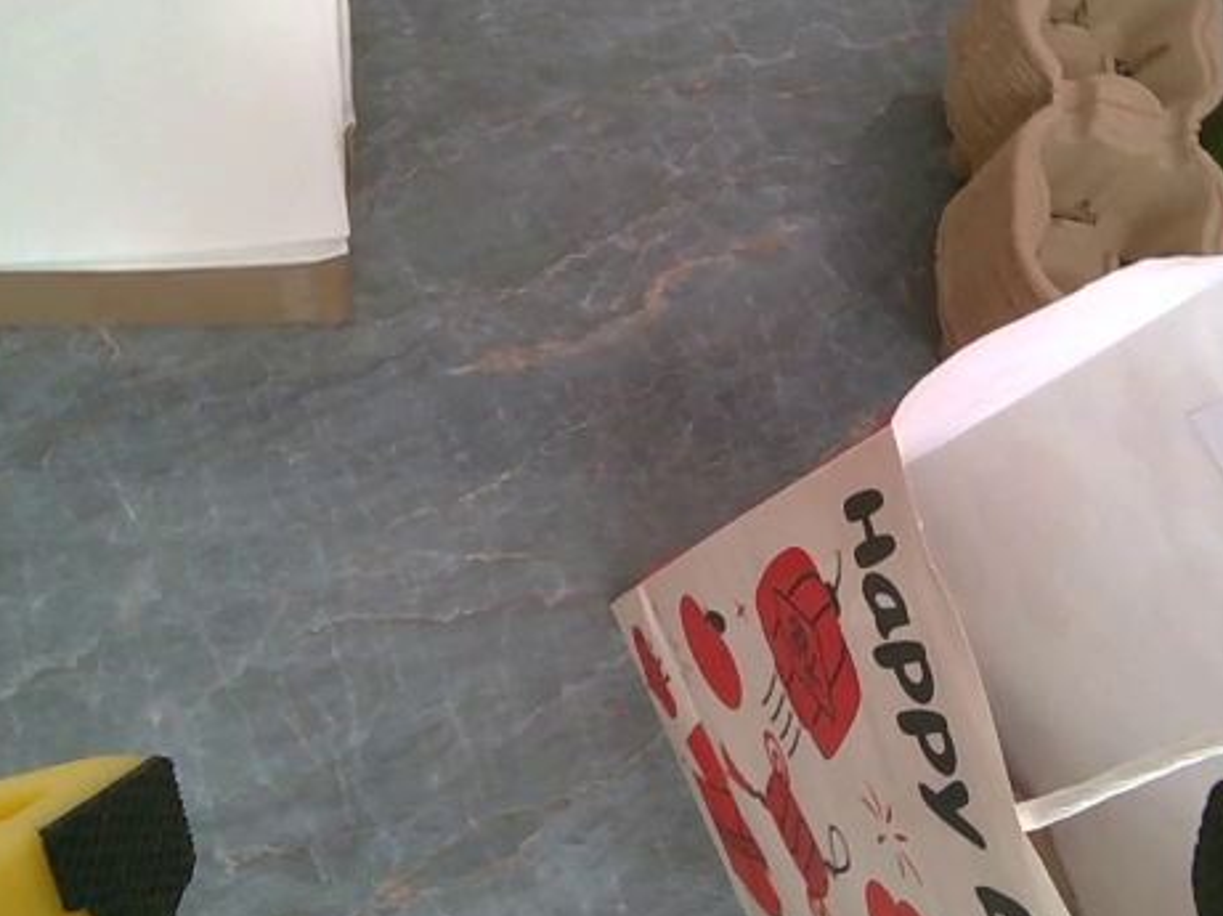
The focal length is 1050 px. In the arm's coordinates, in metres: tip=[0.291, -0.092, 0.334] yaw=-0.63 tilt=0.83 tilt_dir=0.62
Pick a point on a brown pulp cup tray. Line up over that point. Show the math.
Brown pulp cup tray: pixel (1096, 187)
Going straight down, the gripper lands at: (431, 784)
Gap right in the image ≈ 0.260 m
Gap up in the image ≈ 0.242 m
Image right, in the arm's axes = (cos(yaw), sin(yaw)) = (cos(-0.63), sin(-0.63)) = (0.808, -0.589)
Image up, in the arm's axes = (-sin(yaw), cos(yaw)) = (0.589, 0.808)
Move = gap right × image right + gap up × image up = 0.260 × (0.808, -0.589) + 0.242 × (0.589, 0.808) = (0.353, 0.042) m
New position = tip + move = (0.291, -0.092) + (0.353, 0.042) = (0.644, -0.050) m
Distance to move = √(0.353² + 0.042²) = 0.355 m
Lined up to begin with (within 0.02 m)? 0.355 ≥ 0.02, so no
